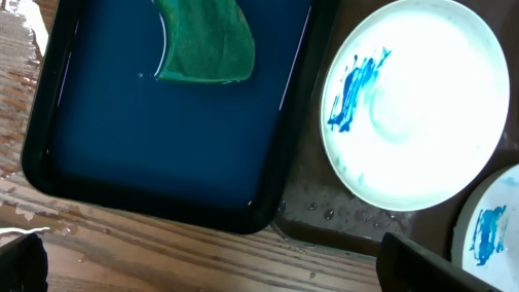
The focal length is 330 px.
**Question:** Would the white plate seen at (413, 110) sit on the left once the photo is rotated through 180 degrees?
**Answer:** Yes

**Question:** Suppose the white plate seen at (413, 110) gets nudged to the right in the picture; would it end up more centred?
**Answer:** No

